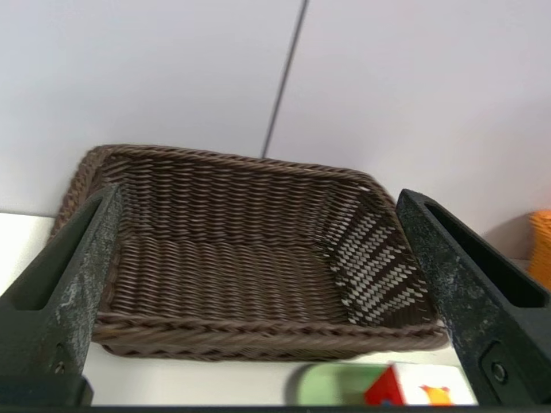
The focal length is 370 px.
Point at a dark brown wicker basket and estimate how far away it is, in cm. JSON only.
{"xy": [265, 273], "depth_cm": 38.5}
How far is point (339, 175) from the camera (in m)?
0.381
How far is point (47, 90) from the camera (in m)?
0.325
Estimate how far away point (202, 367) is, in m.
0.311
